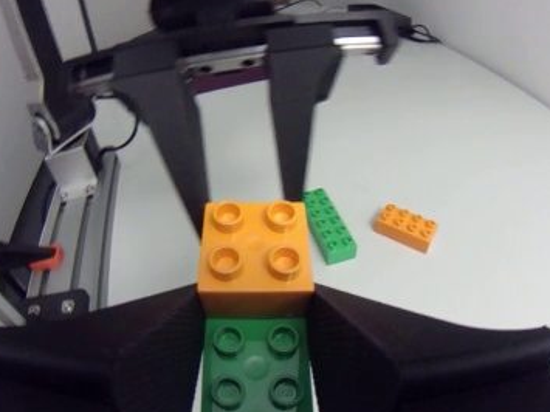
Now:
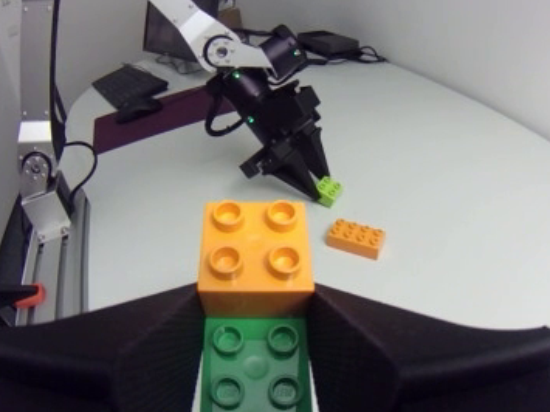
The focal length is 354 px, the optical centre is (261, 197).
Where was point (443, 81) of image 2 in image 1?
[496, 70]
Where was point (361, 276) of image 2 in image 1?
[407, 269]
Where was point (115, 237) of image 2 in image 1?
[144, 200]
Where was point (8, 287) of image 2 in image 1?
[24, 247]
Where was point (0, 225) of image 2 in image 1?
[30, 173]
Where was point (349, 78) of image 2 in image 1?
[400, 56]
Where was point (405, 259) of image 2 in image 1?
[453, 256]
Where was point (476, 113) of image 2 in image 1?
[528, 108]
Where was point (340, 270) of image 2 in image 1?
[386, 261]
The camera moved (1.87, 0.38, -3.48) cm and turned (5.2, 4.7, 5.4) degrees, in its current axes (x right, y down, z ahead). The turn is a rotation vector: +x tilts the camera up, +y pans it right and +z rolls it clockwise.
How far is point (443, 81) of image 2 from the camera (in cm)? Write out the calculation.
Same point in image 1: (496, 70)
Lens distortion: too large to triangulate
Estimated depth ≈ 82.6 cm
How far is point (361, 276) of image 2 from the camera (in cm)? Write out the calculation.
Same point in image 1: (407, 269)
Lens distortion: too large to triangulate
Estimated depth ≈ 37.1 cm
